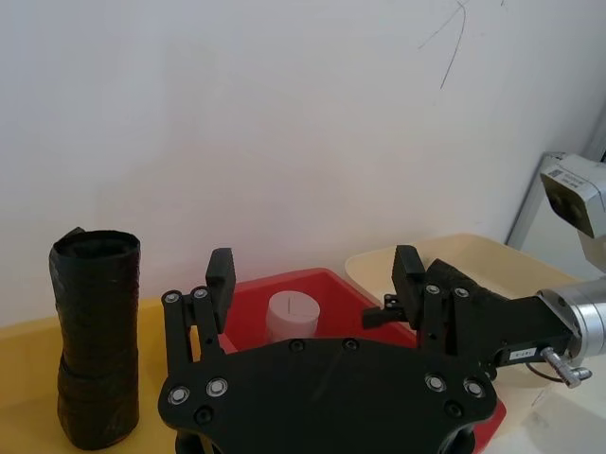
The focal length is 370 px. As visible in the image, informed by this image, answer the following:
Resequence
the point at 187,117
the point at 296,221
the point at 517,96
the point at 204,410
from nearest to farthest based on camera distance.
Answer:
the point at 204,410 → the point at 187,117 → the point at 296,221 → the point at 517,96

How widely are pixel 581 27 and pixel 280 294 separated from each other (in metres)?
0.727

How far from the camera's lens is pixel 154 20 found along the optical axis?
0.294 meters

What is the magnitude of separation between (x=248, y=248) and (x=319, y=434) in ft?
1.188

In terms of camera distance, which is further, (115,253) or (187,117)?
(187,117)

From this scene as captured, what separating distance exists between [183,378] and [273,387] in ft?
0.088

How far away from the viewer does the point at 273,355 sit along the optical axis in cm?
11.2

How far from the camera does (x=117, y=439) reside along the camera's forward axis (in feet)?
0.947

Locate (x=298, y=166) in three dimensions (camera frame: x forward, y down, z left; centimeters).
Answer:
(44.5, -7.3, 0.4)

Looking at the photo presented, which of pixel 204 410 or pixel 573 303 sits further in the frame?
pixel 573 303

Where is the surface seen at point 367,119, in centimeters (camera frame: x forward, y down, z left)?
(48.2, -14.1, -8.5)

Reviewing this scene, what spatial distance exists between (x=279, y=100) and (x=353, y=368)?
1.113 feet

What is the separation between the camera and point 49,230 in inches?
11.96

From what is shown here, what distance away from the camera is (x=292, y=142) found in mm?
426

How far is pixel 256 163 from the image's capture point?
40.7 cm

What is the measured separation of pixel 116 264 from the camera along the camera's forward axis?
226mm

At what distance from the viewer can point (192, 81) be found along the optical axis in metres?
0.332

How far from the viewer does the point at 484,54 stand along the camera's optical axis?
1.803 ft

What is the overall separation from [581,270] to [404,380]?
2.940 ft

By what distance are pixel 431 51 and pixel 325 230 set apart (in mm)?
275

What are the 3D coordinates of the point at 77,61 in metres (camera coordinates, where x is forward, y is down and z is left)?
(0.274, -0.125, 0.167)

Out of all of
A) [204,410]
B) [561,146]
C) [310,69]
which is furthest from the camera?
[561,146]
